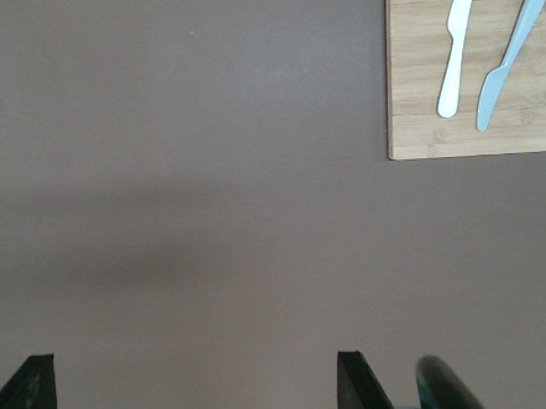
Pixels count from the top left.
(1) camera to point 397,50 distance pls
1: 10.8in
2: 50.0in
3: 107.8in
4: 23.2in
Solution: 4: 23.2in
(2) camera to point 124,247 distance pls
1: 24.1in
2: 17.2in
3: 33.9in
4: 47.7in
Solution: 1: 24.1in
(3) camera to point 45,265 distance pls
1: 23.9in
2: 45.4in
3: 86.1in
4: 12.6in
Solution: 1: 23.9in
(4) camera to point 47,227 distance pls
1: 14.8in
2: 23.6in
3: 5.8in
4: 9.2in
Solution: 2: 23.6in
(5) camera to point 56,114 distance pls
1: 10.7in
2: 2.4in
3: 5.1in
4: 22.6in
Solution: 4: 22.6in
